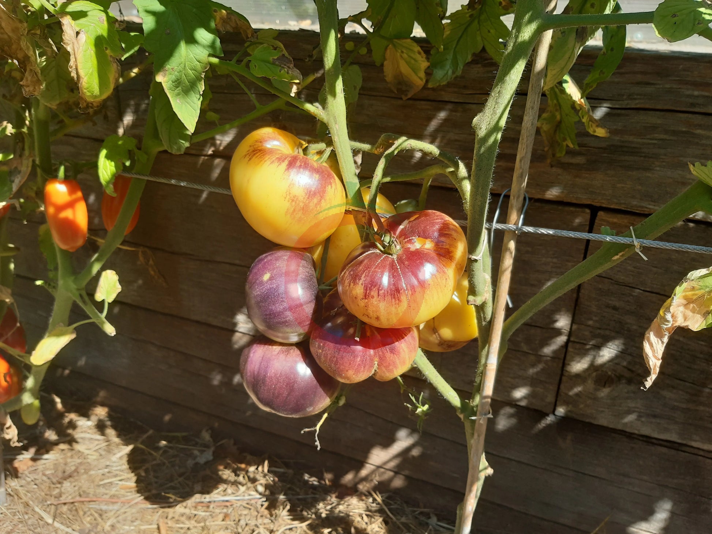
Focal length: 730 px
<question>how about the ripening tomato at (405, 271), is it farther than 89 cm from the camera</question>
<answer>no</answer>
<question>Who is nearer to the camera, the spot at pixel (581, 440) or the purple tomato at (285, 379)?</question>
<answer>the purple tomato at (285, 379)</answer>
<question>Find the depth of the yellow tomato at (285, 190).</question>
<answer>44.0 cm</answer>
<question>What's the range from the camera to the cluster of tomatoes at (356, 273)?</question>
<answer>42.0 cm</answer>
<question>Tell me the distance from the viewpoint to the spot at pixel (403, 342).</question>
<answer>44.9 cm</answer>
<question>How far away does the spot at pixel (342, 188) sit from the point where this was shot?</question>
<answer>46.5 cm</answer>
